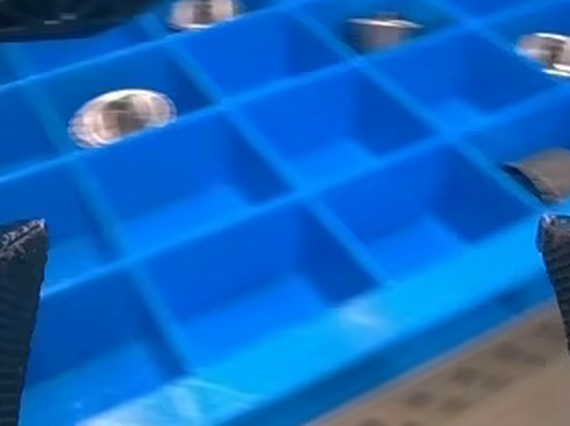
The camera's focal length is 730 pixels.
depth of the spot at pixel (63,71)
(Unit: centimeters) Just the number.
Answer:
26.3
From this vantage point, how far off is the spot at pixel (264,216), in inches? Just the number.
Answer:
9.0
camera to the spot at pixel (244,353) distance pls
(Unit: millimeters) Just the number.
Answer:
179
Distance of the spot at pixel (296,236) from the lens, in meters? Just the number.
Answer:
0.241
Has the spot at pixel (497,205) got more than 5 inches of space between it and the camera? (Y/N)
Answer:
Y
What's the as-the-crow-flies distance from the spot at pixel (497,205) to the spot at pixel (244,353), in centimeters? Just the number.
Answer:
10.9
